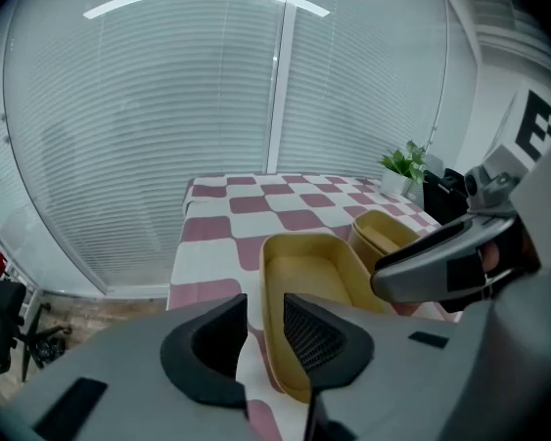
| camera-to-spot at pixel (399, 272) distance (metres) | 0.085 |
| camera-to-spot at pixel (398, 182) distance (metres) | 0.436 |
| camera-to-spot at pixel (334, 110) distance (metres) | 0.447 |
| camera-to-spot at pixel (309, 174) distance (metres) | 0.535 |
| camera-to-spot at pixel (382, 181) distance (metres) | 0.500 |
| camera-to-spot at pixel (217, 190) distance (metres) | 0.346 |
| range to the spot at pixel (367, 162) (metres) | 0.632 |
